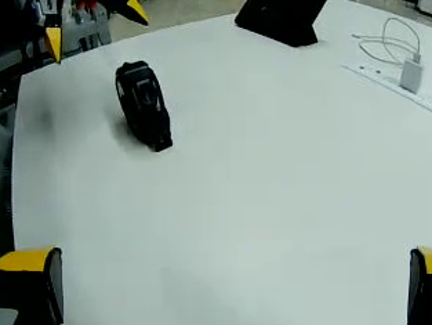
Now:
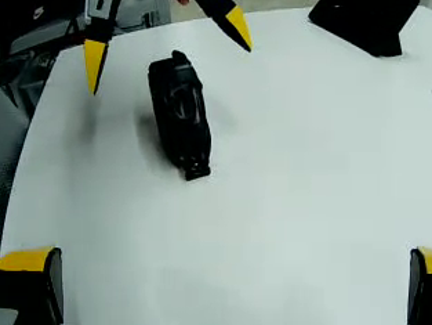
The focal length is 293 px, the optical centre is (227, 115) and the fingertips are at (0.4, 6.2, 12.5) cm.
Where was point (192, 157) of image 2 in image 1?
[157, 134]
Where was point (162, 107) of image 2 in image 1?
[129, 99]
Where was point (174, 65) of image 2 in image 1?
[135, 67]
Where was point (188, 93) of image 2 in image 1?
[150, 85]
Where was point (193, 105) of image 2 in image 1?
[155, 94]
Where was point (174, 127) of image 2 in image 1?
[142, 113]
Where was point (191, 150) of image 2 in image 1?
[156, 129]
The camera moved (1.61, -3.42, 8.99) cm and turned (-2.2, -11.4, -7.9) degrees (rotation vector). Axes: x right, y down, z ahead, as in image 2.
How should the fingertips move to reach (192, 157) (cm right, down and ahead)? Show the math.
In image 1: (157, 134)
Lens distortion: small
Without the rotation = (157, 134) rotated by (2.2, 11.4, 7.9) degrees = (215, 117)
Parallax in y = 117 − 157 = -40 px
Pixels from centre = 117 − 115 = 2 px
Depth = (focal length × move down − pixels from centre × move ahead) / parallax = (293 × (-3.42) − 2 × 8.99) / (-40) = (-1002.06 − 17.98) / (-40) = -1020.04 / (-40) = 25.5 cm
Right of the camera = (x − centre x) × depth / focal length = (192 − 227) × 25.5 / 293 = -3.0 cm
Down from the camera = (y − centre y) × depth / focal length = (157 − 115) × 25.5 / 293 = 3.7 cm
Offset = (right, down, depth) − fingertips = (-3.0, 3.7, 25.5) − (0.4, 6.2, 12.5) = (-3.4, -2.5, 13.0) cm
Between the fingers? no
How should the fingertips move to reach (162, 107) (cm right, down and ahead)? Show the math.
In image 1: (129, 99)
Lens distortion: too large to triangulate
Depth ≈ 25.4 cm
Right of the camera ≈ -5.8 cm
Down from the camera ≈ -0.8 cm
Offset = (right, down, depth) − fingertips = (-5.8, -0.8, 25.4) − (0.4, 6.2, 12.5) = (-6.2, -7.0, 12.9) cm
Between the fingers? no
